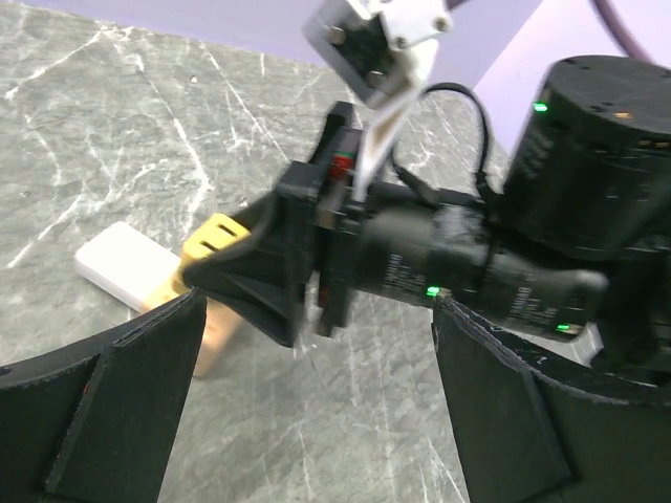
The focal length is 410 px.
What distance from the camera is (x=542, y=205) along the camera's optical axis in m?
0.148

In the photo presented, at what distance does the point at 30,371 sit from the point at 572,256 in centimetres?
16.8

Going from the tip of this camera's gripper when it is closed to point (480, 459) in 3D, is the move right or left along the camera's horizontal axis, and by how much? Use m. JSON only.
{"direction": "right", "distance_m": 0.042}

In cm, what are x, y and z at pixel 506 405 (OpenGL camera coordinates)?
(3.6, -3.1, -8.4)

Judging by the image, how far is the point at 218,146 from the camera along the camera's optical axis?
446 mm

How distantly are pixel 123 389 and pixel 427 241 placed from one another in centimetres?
13.0

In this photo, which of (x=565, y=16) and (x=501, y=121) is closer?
(x=565, y=16)

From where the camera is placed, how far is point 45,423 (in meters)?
0.068

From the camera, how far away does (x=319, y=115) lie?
574mm

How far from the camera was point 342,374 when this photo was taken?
1.145 feet

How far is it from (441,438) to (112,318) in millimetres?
286

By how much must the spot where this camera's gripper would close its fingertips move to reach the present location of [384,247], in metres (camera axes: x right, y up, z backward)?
(0.028, 0.020, -0.033)

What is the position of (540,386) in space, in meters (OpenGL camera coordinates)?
(0.036, -0.023, -0.072)

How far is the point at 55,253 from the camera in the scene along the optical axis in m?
0.299

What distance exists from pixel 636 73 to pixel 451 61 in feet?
2.477

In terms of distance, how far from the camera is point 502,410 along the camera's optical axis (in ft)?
0.284

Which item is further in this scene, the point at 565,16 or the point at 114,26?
the point at 565,16

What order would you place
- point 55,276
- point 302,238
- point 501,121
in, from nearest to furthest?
point 302,238 < point 55,276 < point 501,121

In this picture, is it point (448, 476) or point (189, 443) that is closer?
point (189, 443)

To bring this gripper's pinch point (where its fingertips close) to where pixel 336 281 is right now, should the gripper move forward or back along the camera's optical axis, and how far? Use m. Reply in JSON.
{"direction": "forward", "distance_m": 0.036}

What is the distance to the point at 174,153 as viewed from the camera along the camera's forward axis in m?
0.411

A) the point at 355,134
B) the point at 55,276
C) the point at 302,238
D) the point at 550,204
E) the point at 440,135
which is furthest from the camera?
the point at 440,135

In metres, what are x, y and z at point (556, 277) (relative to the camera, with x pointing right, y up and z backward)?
(0.093, -0.010, -0.171)

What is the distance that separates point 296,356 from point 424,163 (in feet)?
1.335

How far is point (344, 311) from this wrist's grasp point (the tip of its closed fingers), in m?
0.052

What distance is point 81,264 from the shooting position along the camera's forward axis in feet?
0.944

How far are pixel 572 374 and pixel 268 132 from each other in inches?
18.67
